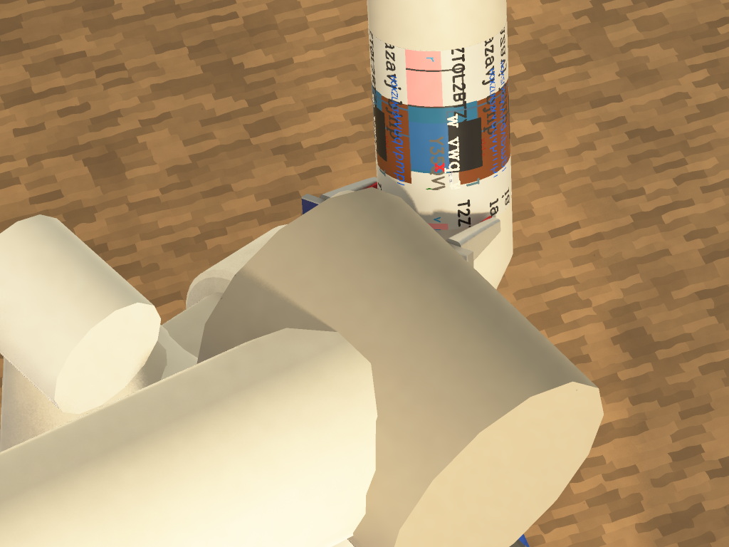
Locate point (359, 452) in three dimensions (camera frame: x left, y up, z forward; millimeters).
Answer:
(2, -64, 909)

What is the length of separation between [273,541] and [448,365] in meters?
0.09

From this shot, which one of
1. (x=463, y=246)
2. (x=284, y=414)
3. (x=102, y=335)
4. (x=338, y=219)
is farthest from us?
(x=463, y=246)

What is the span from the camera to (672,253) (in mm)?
3069

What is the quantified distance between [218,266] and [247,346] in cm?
40.1

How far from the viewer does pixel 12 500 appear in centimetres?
84.0

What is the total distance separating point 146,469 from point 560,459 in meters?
0.18

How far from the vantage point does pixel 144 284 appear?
3028 millimetres

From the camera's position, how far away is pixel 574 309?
3.02 meters

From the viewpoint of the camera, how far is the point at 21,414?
1.24m

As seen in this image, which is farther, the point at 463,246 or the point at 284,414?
the point at 463,246

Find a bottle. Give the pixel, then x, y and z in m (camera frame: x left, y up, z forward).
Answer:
(445, 115), at (-0.044, 0.086, 1.379)

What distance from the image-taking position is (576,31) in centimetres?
327.8

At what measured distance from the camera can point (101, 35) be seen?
3.26 meters

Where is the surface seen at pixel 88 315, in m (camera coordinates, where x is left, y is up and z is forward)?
(0.128, -0.019, 1.175)

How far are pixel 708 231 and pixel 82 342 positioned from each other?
199.6 cm

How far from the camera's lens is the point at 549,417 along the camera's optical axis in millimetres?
932

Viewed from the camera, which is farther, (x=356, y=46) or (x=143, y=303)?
(x=356, y=46)
